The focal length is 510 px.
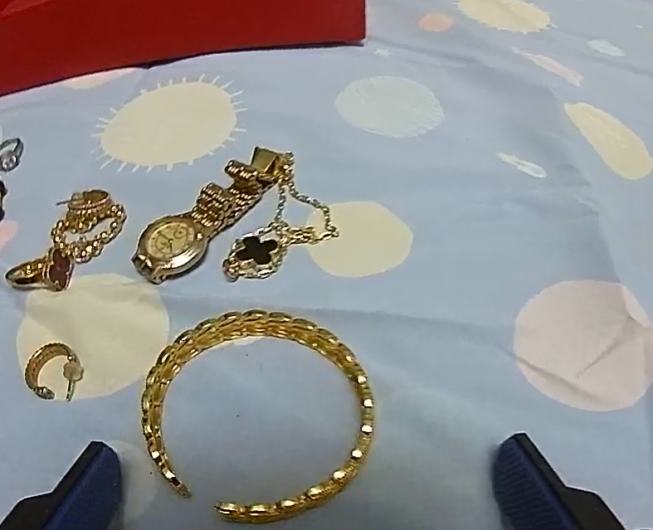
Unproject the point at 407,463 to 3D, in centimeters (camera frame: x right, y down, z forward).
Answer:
(2.0, 4.7, 11.6)

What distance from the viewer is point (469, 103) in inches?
8.43

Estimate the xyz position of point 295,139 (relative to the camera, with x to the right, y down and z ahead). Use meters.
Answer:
(-0.012, -0.050, 0.198)

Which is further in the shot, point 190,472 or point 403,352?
point 403,352

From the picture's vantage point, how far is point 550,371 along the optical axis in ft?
0.43

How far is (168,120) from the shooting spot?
0.686ft

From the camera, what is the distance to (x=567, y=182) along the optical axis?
0.587ft

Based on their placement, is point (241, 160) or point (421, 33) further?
point (421, 33)

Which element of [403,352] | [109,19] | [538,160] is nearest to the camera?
[403,352]

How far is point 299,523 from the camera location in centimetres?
10.6

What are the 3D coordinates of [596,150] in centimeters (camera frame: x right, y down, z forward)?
(11.5, -5.0, 19.2)

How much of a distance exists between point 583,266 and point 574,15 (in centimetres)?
24.2

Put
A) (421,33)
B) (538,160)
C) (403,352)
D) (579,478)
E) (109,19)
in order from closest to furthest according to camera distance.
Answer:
1. (579,478)
2. (403,352)
3. (538,160)
4. (109,19)
5. (421,33)

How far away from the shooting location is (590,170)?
0.18 m

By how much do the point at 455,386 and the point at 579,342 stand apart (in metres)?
0.04

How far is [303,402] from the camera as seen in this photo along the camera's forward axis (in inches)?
4.98

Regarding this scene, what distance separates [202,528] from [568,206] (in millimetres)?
158

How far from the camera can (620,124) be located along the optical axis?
0.21 m

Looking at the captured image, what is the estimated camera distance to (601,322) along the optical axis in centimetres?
13.9

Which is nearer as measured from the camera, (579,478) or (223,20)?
(579,478)

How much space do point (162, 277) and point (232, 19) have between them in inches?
5.77

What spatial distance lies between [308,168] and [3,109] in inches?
7.07
